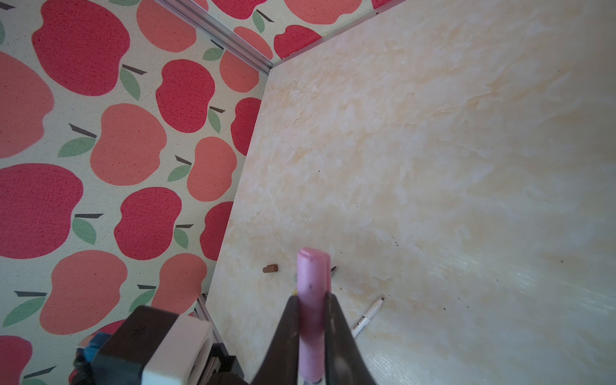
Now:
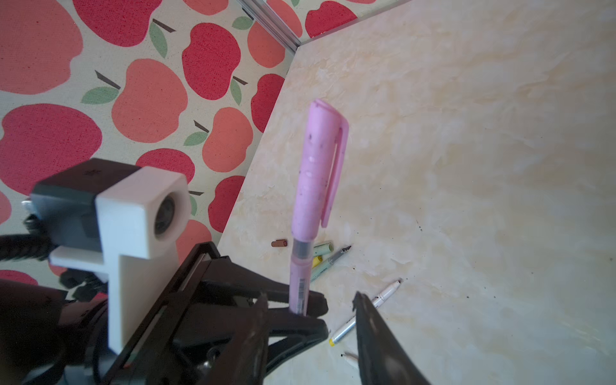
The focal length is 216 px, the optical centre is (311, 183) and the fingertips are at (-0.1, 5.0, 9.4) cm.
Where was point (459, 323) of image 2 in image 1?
[439, 335]
